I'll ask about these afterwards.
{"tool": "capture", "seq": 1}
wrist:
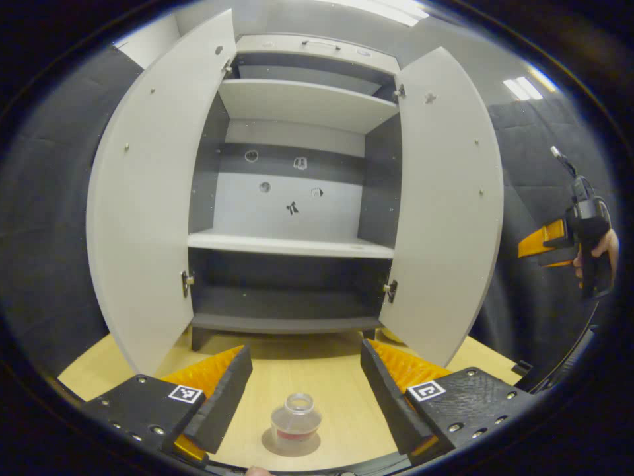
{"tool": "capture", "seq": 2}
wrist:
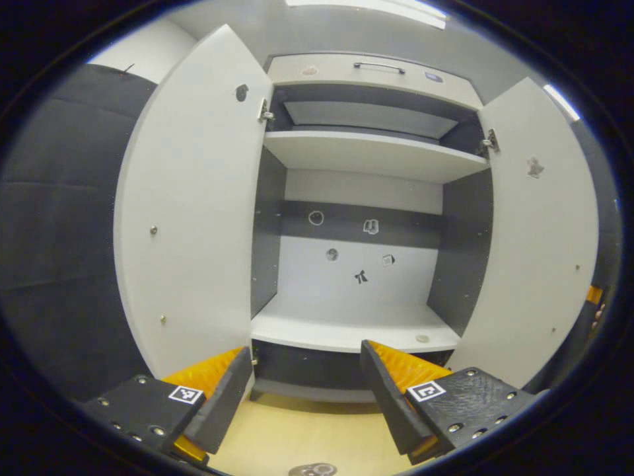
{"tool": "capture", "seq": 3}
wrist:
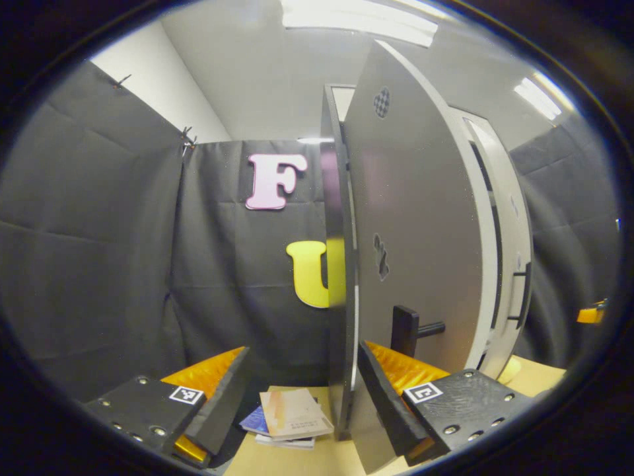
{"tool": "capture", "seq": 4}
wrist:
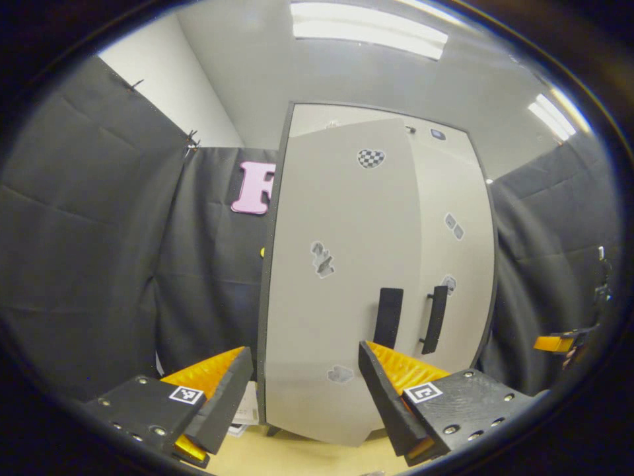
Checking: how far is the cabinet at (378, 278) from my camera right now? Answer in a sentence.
The camera sees the cabinet at (378, 278) at a depth of 0.322 m.
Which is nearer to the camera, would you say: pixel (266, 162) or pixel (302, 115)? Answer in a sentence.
Out of pixel (266, 162) and pixel (302, 115), closest to the camera is pixel (302, 115).
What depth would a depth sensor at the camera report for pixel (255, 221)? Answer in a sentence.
From the viewpoint of this photo, pixel (255, 221) is 1.005 m away.
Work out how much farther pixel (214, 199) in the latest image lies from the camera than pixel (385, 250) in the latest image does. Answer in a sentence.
Depth-wise, pixel (214, 199) in the latest image exceeds pixel (385, 250) in the latest image by 0.651 m.
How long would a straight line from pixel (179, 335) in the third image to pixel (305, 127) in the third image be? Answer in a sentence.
Pixel (179, 335) in the third image and pixel (305, 127) in the third image are 2.668 m apart.
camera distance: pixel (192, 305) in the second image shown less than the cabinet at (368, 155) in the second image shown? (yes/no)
Yes.
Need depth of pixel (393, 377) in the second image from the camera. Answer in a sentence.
The distance from the camera to pixel (393, 377) in the second image comes out to 0.086 m.
